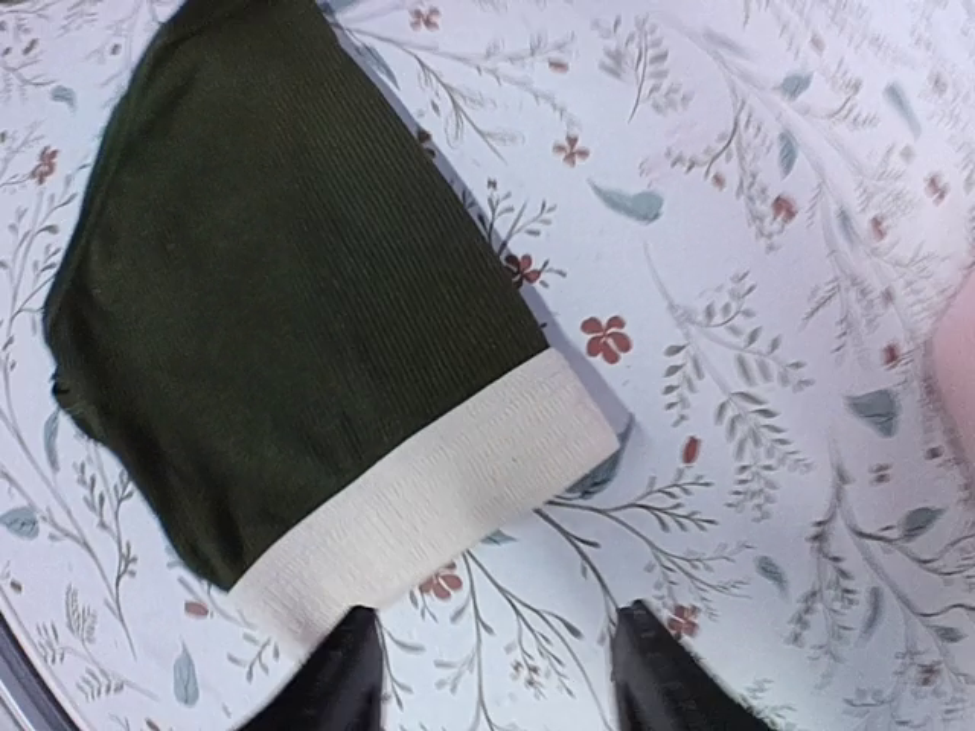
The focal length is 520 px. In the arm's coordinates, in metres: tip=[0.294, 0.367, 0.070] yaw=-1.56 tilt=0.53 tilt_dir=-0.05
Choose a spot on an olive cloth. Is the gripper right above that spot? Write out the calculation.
Olive cloth: pixel (290, 328)
Where the gripper would land: (489, 543)
Offset right in the picture ≈ -0.062 m
Offset up in the picture ≈ 0.071 m
Picture right, in the arm's axes = (cos(yaw), sin(yaw)) = (cos(-1.56), sin(-1.56)) = (0.011, -1.000)
Picture up, in the arm's axes = (-sin(yaw), cos(yaw)) = (1.000, 0.011)
Move = offset right × picture right + offset up × picture up = -0.062 × (0.011, -1.000) + 0.071 × (1.000, 0.011) = (0.070, 0.063) m
New position = tip + move = (0.294, 0.367) + (0.070, 0.063) = (0.364, 0.430) m
Length of the move = √(0.070² + 0.063²) = 0.094 m
Lined up (within 0.02 m)? 0.094 ≥ 0.02, so no
